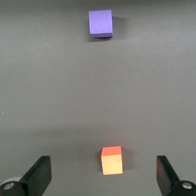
what is distance of the point at column 86, row 25 to the camera
I need it in centimeters. Roughly is fine.
54
Camera-to-purple block at column 100, row 23 range? I need it in centimeters. Roughly is fine.
49
From this vantage point, how far off is the orange block at column 112, row 160? I need it in centimeters. Roughly is fine.
55
Is the point at column 23, row 170 less than 30 cm away from where the picture was taken?
No
I need to know: is the point at column 35, row 0 over 30 cm from the camera?
Yes
What is the Euclidean distance between the orange block at column 112, row 160 and the purple block at column 100, row 23? I need it in centimeters. Roughly is fine.
40
How far from the camera would you say the point at column 8, row 0 is? I need it in centimeters. Roughly is fine.
56
Camera-to-point at column 6, row 38 range? I need it in centimeters. Roughly is fine.
58
